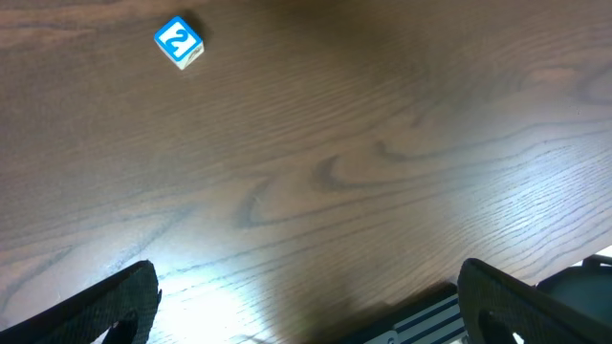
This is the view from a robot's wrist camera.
> In which direction and by how much should the end effector translate sideways to align with the block at pixel 179,41?
0.11 metres to the left
> Give me the range from the camera to the block at pixel 179,41.
About 0.27 metres
> How far above or below the gripper's pointing line does the block at pixel 179,41 sit in the in-hand camera?
0.06 metres up
